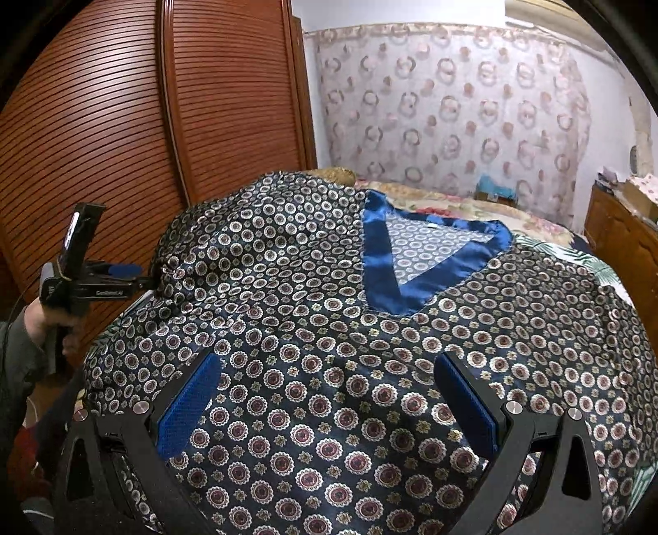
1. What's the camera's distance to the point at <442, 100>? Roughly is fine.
Approx. 1.40 metres.
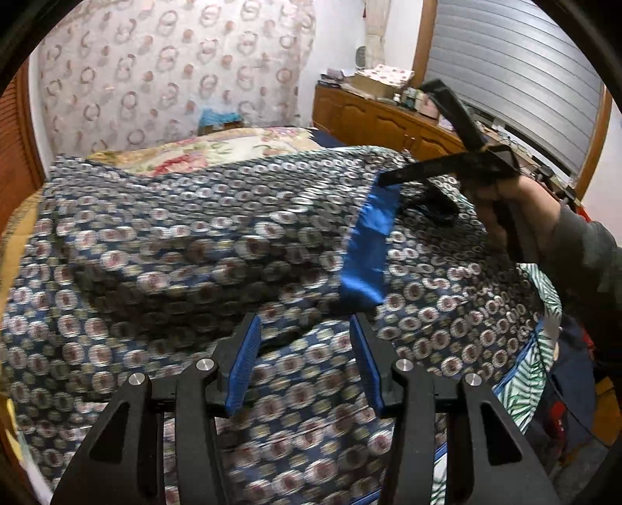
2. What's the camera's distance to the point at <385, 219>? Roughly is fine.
Approx. 0.25 metres.
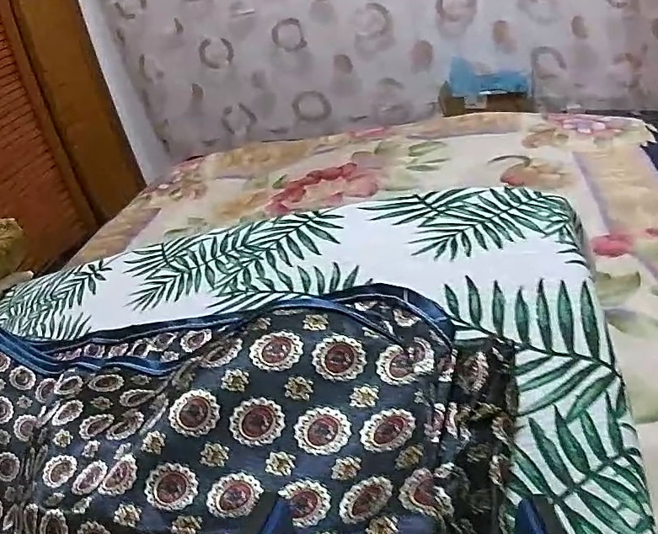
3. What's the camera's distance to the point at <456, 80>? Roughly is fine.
Approx. 1.81 metres.
